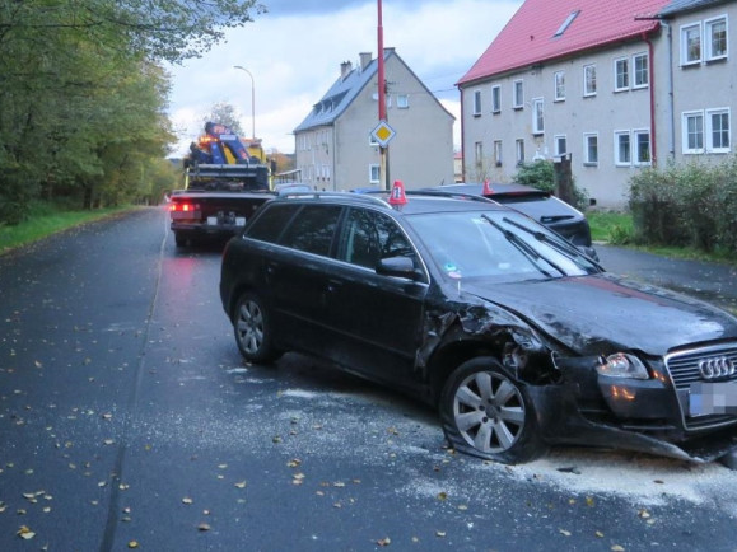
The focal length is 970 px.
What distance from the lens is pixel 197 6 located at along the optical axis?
16.8 m

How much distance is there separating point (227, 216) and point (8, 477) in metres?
16.1

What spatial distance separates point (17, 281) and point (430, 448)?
1216 centimetres

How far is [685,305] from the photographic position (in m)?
6.06

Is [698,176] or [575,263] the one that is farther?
[698,176]

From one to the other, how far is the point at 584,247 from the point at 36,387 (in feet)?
24.7

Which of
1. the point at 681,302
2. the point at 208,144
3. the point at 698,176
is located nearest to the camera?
the point at 681,302

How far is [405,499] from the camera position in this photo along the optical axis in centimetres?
518

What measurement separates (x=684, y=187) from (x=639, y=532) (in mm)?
14085

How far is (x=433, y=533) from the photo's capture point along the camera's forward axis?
470 centimetres

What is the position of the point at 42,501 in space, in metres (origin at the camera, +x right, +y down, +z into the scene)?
(-1.74, 1.20, 5.21)

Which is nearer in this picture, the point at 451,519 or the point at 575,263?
the point at 451,519

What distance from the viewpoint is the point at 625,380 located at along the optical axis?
17.4ft

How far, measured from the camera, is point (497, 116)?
45.8m

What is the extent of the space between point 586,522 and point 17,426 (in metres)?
4.03

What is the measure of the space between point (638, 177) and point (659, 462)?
14.9 meters

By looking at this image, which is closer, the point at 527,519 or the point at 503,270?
the point at 527,519

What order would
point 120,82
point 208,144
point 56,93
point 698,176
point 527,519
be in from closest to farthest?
point 527,519
point 698,176
point 56,93
point 208,144
point 120,82

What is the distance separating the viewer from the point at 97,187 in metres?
52.7

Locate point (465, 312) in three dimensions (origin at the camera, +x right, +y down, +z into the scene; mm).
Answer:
(602, 226, 6039)

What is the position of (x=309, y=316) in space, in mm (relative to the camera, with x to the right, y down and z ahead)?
(-466, 319, 7753)

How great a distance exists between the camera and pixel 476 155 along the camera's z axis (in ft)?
159

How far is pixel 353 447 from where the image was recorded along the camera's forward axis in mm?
6162
